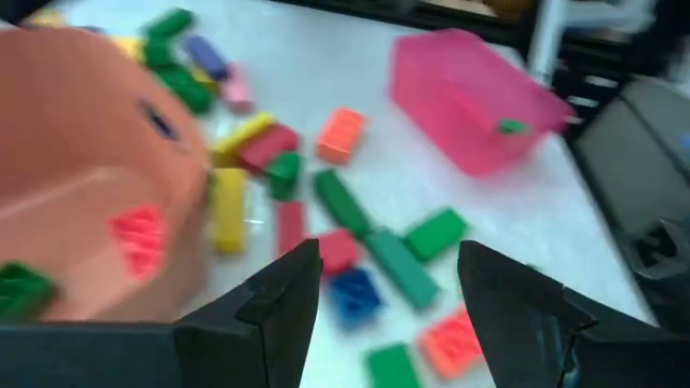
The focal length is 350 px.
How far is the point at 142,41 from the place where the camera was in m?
0.378

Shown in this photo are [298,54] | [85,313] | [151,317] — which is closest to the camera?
[151,317]

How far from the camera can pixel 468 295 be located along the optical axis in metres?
0.097

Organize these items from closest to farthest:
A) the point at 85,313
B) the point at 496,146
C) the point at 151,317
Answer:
the point at 151,317 → the point at 85,313 → the point at 496,146

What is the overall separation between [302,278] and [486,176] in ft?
1.118

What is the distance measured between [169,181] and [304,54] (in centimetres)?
29.6

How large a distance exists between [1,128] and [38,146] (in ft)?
0.075

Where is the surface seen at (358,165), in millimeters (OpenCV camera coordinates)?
(11, -33, 360)

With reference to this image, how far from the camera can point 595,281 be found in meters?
0.316

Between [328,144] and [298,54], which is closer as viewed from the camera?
[328,144]

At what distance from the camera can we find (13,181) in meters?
0.258

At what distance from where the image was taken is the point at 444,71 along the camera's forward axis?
487 mm

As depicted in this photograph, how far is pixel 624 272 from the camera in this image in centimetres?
32.9

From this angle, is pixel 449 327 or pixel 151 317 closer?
pixel 151 317

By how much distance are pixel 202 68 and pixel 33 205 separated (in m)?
0.205

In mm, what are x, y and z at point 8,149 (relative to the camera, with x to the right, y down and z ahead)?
(-241, -34, 245)

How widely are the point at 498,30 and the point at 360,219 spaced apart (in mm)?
503

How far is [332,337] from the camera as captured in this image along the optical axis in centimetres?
24.8

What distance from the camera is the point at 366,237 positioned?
0.966ft

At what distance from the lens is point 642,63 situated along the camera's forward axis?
2.028 feet

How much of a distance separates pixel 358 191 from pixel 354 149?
48 millimetres

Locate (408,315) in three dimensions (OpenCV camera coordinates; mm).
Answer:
(46, 90, 268)

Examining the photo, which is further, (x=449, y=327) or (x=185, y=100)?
(x=185, y=100)
